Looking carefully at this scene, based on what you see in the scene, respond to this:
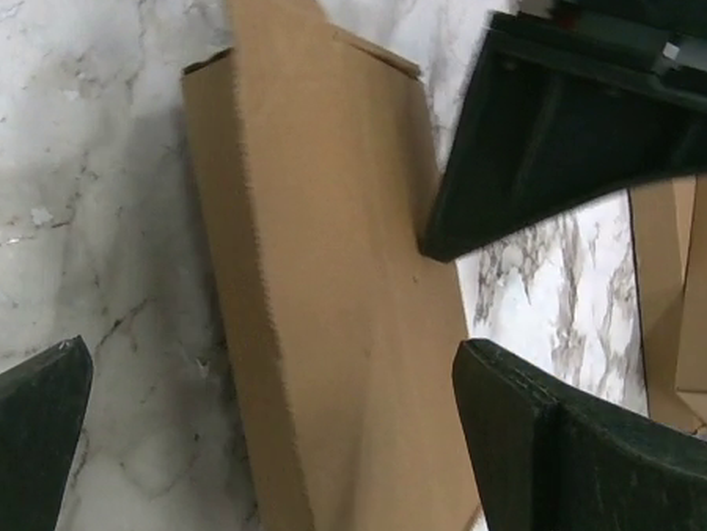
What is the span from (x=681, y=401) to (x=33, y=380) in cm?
47.1

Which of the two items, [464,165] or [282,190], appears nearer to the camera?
[282,190]

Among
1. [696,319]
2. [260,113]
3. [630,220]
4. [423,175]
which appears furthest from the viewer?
[630,220]

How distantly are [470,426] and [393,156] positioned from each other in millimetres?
109

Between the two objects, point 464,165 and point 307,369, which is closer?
point 307,369

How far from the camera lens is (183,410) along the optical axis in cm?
22.1

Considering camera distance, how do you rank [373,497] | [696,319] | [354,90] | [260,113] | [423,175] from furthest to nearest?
[696,319]
[423,175]
[354,90]
[373,497]
[260,113]

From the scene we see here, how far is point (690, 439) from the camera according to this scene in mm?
91

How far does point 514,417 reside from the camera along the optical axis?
0.115 m

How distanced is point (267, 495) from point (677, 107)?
0.534 ft

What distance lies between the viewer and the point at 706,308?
1.484 ft

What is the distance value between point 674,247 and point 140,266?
406 mm

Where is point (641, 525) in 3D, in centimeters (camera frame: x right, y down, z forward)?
(3.3, 3.0, 7.4)

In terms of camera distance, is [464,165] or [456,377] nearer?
[456,377]

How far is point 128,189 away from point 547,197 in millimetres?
143

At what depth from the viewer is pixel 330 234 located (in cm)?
16.8

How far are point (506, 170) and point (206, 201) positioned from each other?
0.321ft

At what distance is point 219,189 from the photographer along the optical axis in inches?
7.43

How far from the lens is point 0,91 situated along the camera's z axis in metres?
0.188

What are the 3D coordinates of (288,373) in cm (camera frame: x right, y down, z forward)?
(-1.5, 2.5, 14.1)

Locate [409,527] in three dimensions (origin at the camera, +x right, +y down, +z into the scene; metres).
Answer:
(0.016, 0.078, 0.186)

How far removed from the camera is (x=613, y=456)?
0.081 metres

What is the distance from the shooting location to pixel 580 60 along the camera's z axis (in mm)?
177
